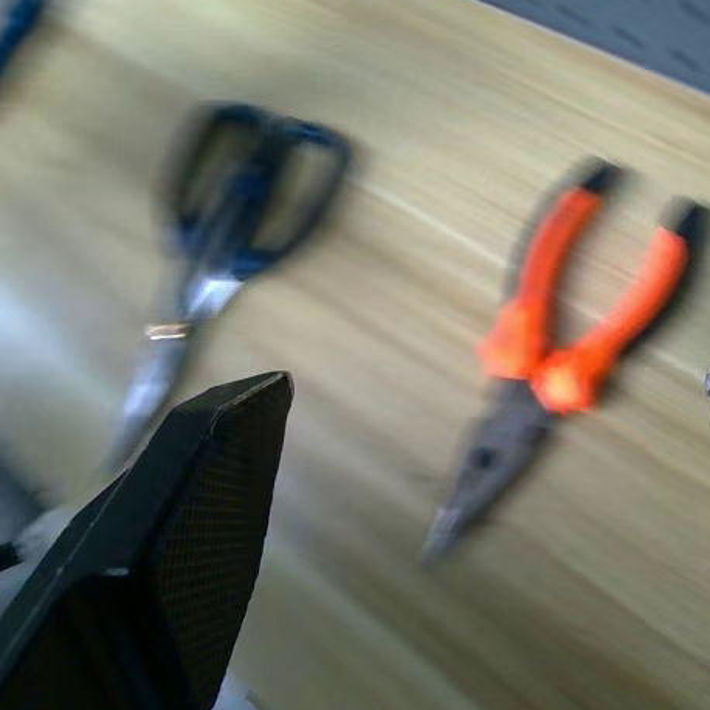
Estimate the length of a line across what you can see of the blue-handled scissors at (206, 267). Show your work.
Physical size ~ 17.2 cm
Edge pixels: (103, 464), (285, 119)
Size in pixels = sqrt((285 - 103)**2 + (464 - 119)**2) = 390 px
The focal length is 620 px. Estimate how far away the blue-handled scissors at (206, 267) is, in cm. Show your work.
Depth = focal length * physical size / size in pixels = 620 * 17.2 / 390 = 27.3 cm
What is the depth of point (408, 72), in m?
0.27
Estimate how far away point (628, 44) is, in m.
0.24
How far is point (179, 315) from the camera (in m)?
0.27
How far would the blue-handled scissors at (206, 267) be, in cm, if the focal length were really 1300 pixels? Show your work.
Depth = focal length * physical size / size in pixels = 1300 * 17.2 / 390 = 57.3 cm
